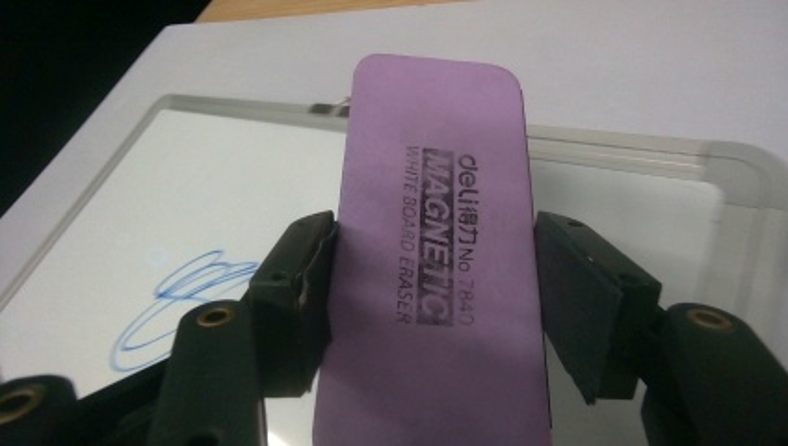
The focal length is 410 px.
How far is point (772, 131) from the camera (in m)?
0.15
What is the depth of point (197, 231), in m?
0.26
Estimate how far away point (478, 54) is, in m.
0.24
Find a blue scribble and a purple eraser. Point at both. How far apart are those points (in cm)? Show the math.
Blue scribble: at (209, 275), depth ≈ 23.4 cm
Purple eraser: at (433, 380), depth ≈ 8.3 cm
Gap in the image plane ≈ 11.5 cm
Depth gap = 23.4 - 8.3 = 15.1 cm
Total distance = √(gap in the image plane² + depth gap²) = √(11.5² + 15.1²) = 19.0 cm
